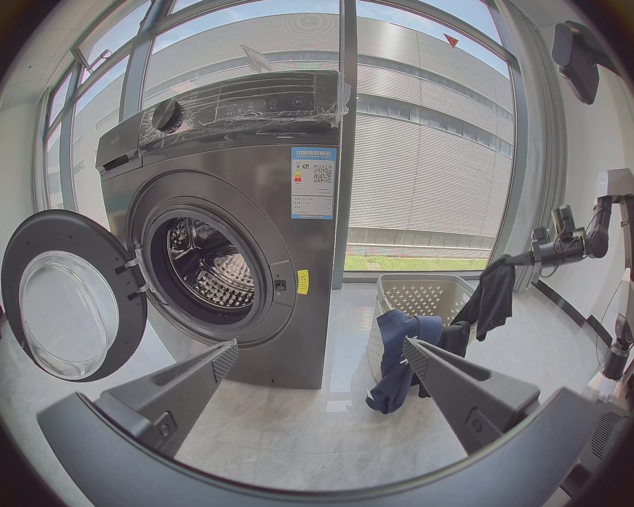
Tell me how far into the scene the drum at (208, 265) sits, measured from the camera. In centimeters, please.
64.2 cm
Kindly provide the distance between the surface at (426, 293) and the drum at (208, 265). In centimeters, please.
88.7 cm
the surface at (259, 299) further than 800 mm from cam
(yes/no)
no
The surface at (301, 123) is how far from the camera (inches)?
8.4 in
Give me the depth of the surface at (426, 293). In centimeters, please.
63.2 cm
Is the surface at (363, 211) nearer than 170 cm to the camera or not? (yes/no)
yes
